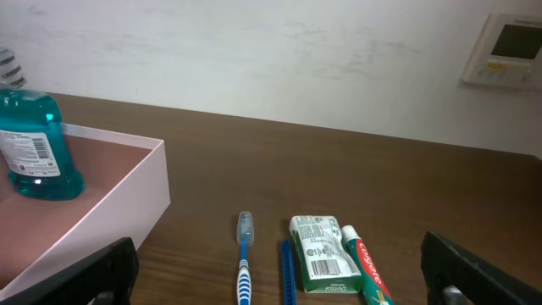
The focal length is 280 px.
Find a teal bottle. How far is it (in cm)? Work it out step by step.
Location: (46, 178)
Endpoints: (15, 89), (52, 199)
Size in pixels = sqrt((52 - 15)**2 + (199 - 89)**2) = 116 px
Physical size ~ 13.2 cm
Depth = focal length * physical size / size in pixels = 280 * 13.2 / 116 = 31.9 cm
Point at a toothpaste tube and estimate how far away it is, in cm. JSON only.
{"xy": [373, 288], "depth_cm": 25.5}
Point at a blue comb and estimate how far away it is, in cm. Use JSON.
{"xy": [289, 272], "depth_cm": 27.3}
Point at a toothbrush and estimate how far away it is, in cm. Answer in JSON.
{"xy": [246, 227], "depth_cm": 30.5}
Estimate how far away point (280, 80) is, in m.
0.580
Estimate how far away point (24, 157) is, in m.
0.298
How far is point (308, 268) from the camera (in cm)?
25.4
